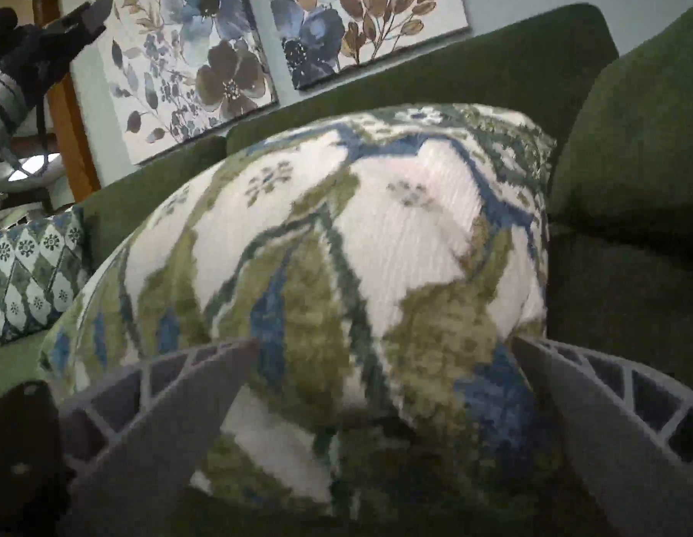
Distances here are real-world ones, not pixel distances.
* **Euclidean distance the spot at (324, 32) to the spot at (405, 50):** 28 cm
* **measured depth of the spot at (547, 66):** 66 cm
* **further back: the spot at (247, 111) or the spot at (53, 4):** the spot at (53, 4)
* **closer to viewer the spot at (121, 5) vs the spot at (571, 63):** the spot at (571, 63)
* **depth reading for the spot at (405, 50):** 108 cm
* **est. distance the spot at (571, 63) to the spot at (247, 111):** 110 cm
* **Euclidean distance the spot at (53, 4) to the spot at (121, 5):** 66 cm
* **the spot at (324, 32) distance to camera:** 114 cm
